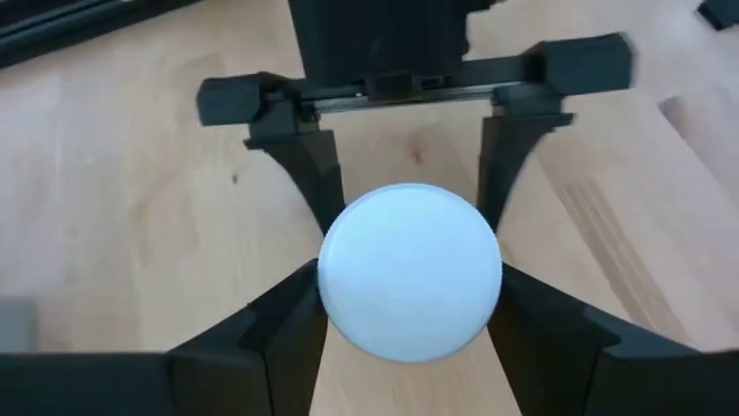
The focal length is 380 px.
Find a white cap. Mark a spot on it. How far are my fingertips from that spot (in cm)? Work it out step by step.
Where the fingertips would meet: pixel (407, 277), depth ≈ 11.0 cm
White cap: pixel (411, 267), depth ≈ 8.9 cm
Ahead = object depth − fingertip depth = 8.9 − 11.0 = -2.1 cm
Right of the fingertips ≈ -0.1 cm
Down from the fingertips ≈ -0.6 cm
Distance = √(ahead² + right² + down²) = √((-2.1)² + (-0.1)² + (-0.6)²) = 2.2 cm
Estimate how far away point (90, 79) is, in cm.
31.7
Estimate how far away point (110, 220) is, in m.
0.266
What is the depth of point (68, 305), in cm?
24.6
